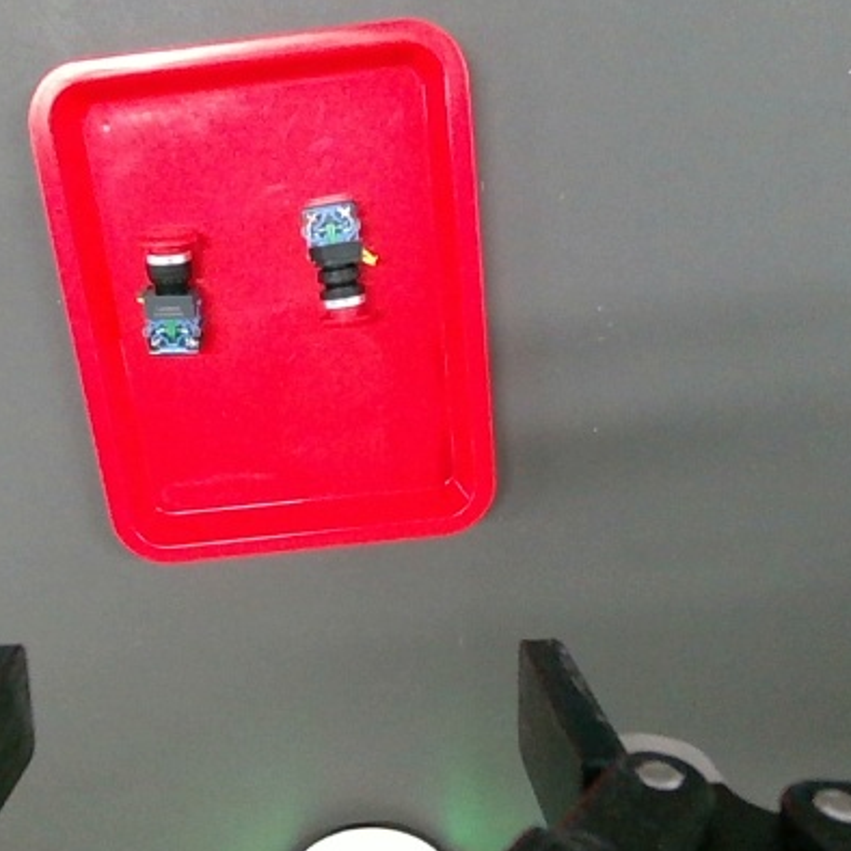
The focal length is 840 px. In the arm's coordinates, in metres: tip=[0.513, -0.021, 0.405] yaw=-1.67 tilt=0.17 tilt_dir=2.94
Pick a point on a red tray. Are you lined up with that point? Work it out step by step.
Red tray: pixel (312, 426)
Where the gripper would land: (325, 317)
Gap right in the picture ≈ -0.010 m
Gap up in the picture ≈ -0.077 m
Picture right, in the arm's axes = (cos(yaw), sin(yaw)) = (cos(-1.67), sin(-1.67)) = (-0.099, -0.995)
Picture up, in the arm's axes = (-sin(yaw), cos(yaw)) = (0.995, -0.099)
Move = gap right × picture right + gap up × picture up = -0.010 × (-0.099, -0.995) + (-0.077) × (0.995, -0.099) = (-0.076, 0.018) m
Target = tip + move = (0.513, -0.021) + (-0.076, 0.018) = (0.437, -0.003) m
Distance to move = √((-0.076)² + 0.018²) = 0.078 m
Lined up (within 0.02 m)? 0.078 ≥ 0.02, so no
